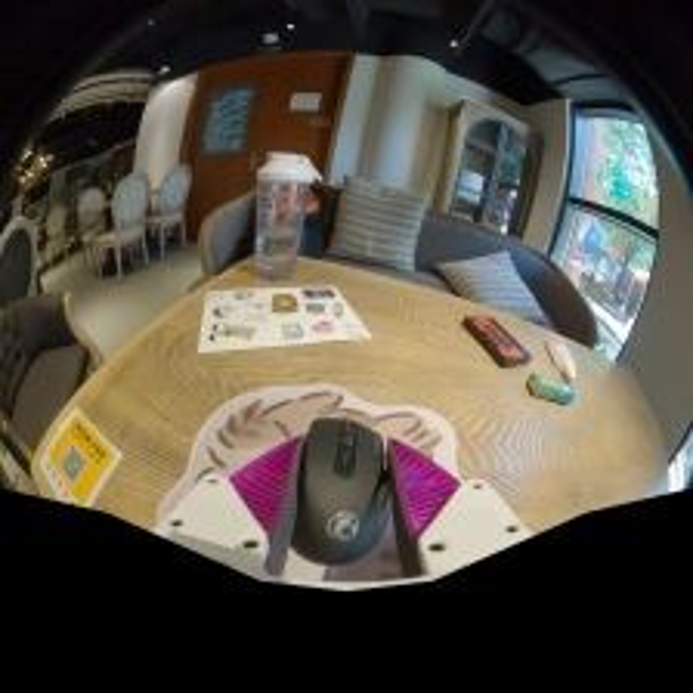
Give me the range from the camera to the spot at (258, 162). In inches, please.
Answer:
The camera is 89.2 inches from the spot at (258, 162).
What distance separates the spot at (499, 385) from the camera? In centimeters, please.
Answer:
It's about 32.4 centimeters away.
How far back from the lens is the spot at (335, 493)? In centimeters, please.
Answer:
About 11.4 centimeters.
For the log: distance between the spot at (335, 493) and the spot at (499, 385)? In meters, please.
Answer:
My estimate is 0.299 meters.
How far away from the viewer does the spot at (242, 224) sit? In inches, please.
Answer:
It's 44.8 inches away.
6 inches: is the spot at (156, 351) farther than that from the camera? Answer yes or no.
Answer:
Yes
